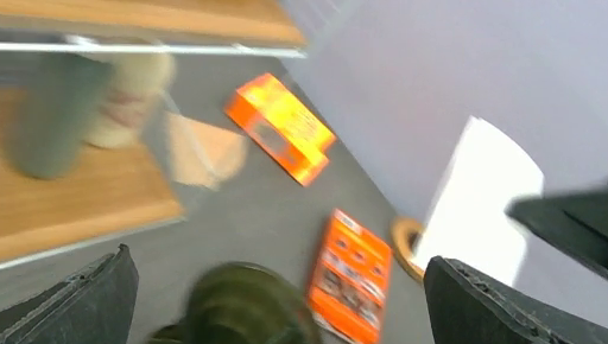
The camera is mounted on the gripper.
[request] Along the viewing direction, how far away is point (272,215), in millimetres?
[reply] 665 mm, roughly.
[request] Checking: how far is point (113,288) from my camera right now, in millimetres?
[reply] It's 123 mm away.
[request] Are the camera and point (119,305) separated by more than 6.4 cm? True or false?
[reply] True.
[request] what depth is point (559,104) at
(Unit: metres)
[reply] 0.725 m or so.
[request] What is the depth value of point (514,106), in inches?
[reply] 29.8 in.
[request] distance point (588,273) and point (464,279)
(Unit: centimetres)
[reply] 74.6 cm
